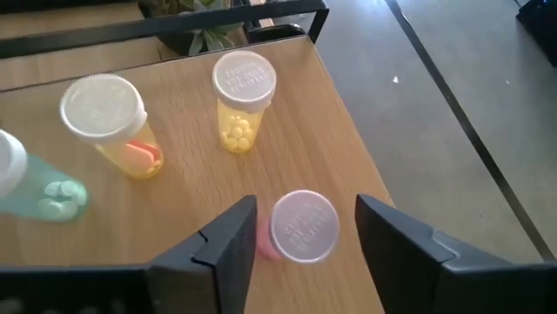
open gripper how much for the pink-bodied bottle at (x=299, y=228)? 26 mm.
